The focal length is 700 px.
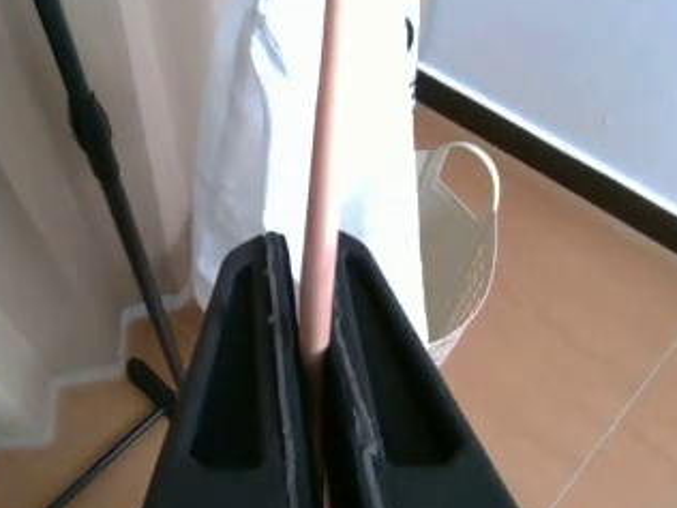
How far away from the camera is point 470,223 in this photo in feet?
4.105

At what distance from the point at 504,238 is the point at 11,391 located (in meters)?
1.090

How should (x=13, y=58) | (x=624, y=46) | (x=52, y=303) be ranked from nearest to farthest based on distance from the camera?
(x=13, y=58) < (x=52, y=303) < (x=624, y=46)

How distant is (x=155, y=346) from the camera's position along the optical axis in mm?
1407

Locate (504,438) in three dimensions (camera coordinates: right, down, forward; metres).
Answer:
(0.301, 0.342, 1.339)

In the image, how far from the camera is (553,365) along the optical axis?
1.446 meters

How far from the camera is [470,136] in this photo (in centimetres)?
178.4

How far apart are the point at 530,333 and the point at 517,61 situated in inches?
22.72

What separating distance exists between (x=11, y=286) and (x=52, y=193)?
18.6 cm

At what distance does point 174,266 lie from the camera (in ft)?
4.484

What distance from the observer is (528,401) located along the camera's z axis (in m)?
1.392

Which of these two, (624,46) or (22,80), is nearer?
(22,80)

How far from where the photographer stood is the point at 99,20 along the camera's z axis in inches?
34.61

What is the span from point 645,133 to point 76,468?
1.278 metres

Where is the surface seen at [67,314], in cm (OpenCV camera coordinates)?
(-47.9, 10.5, 118.9)

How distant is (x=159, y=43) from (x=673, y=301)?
3.794ft

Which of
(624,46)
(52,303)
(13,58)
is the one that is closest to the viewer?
(13,58)

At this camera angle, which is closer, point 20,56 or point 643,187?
point 20,56

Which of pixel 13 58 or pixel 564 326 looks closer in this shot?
pixel 13 58

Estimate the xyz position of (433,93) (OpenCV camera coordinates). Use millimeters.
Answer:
(225, -394, 1800)

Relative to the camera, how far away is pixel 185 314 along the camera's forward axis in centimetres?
145.7

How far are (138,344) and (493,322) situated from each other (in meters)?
0.737

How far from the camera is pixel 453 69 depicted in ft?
5.652
